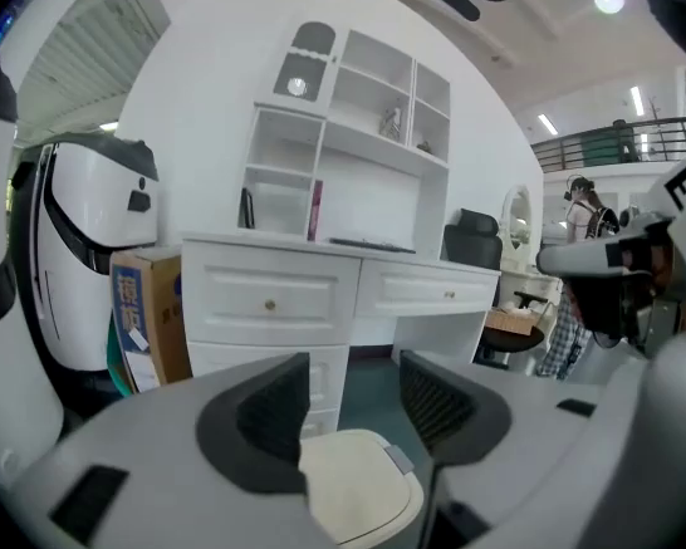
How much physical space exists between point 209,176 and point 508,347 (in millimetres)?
1672

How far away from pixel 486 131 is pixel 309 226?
69.46 inches

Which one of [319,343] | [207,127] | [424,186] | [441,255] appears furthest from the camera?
[441,255]

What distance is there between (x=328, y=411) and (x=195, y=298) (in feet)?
1.49

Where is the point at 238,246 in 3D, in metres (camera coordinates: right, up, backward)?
(-0.203, 0.051, -0.340)

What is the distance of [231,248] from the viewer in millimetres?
338

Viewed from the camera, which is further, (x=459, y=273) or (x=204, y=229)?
(x=204, y=229)

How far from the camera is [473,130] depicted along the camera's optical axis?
1066 mm

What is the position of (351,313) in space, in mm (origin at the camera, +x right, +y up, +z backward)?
(19, -92, -440)

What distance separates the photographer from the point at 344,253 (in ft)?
1.32

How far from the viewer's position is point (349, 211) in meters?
1.00

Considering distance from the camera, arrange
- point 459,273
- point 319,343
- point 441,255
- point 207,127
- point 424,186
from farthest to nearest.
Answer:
1. point 441,255
2. point 424,186
3. point 207,127
4. point 459,273
5. point 319,343

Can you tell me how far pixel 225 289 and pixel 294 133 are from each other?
0.75 meters

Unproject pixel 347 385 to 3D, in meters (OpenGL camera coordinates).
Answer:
(0.017, -0.603, -0.959)

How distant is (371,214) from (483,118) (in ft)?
4.72

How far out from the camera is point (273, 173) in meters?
0.65

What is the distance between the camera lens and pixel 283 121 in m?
0.62

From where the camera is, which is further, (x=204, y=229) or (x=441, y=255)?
(x=441, y=255)

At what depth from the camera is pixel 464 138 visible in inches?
41.80

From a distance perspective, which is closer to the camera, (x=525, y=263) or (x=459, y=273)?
(x=459, y=273)

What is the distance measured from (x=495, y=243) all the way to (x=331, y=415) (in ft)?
4.82

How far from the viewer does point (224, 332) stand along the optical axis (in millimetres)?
367

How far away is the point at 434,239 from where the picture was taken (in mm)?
952
